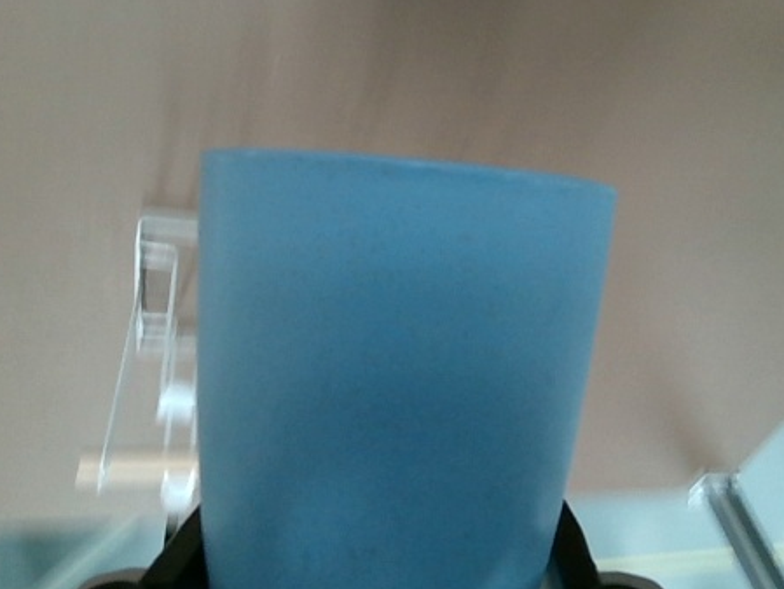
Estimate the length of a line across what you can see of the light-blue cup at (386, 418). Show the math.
True size ≈ 6.3 cm
Edges: (199, 412), (577, 425)
Size in pixels = √((577 − 199)² + (425 − 412)²) = 378 px
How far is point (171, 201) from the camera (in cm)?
49.5
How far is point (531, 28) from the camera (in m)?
0.457
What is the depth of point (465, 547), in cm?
10.6
